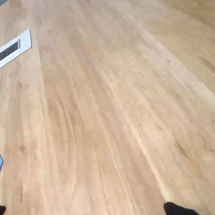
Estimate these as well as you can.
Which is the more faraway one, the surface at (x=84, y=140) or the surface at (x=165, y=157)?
surface at (x=84, y=140)
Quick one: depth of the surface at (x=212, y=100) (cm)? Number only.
26.3
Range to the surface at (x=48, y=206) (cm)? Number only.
25.6
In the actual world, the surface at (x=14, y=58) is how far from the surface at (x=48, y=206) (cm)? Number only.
41.0
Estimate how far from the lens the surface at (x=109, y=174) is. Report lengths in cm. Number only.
25.3
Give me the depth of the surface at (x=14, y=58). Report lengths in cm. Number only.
57.4
